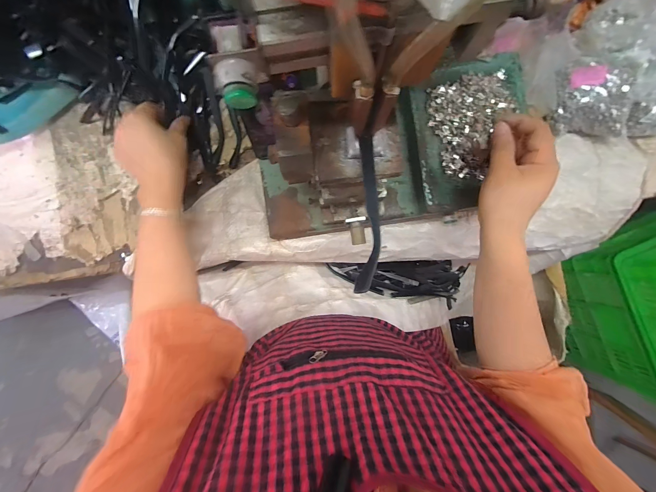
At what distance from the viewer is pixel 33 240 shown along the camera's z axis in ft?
1.515

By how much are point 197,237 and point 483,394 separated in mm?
431

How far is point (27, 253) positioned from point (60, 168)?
0.148 m

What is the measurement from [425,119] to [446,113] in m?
0.034

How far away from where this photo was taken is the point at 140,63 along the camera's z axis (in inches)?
16.42

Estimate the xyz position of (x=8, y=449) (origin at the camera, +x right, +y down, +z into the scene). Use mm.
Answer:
(-1511, 964, 1337)

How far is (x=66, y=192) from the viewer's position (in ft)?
1.531

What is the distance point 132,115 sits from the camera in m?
0.356

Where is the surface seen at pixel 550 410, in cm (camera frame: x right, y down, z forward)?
(22.0, 16.3, 27.9)

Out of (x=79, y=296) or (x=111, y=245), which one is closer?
(x=111, y=245)

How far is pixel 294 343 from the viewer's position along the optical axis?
1.161 feet

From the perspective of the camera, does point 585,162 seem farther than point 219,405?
Yes

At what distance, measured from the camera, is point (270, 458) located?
22.6 cm

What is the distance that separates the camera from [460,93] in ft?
1.308

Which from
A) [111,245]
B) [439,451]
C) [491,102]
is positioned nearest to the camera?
[439,451]

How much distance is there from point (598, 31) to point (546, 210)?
29.8cm

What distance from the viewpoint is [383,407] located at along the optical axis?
25.8 cm

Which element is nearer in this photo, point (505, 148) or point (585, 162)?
point (505, 148)

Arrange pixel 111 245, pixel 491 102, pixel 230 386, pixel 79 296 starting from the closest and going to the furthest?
pixel 230 386, pixel 491 102, pixel 111 245, pixel 79 296

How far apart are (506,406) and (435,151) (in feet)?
1.027

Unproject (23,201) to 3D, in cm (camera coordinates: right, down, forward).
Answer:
(-50.2, -7.4, 46.6)

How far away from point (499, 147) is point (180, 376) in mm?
411

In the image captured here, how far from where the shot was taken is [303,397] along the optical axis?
0.893ft
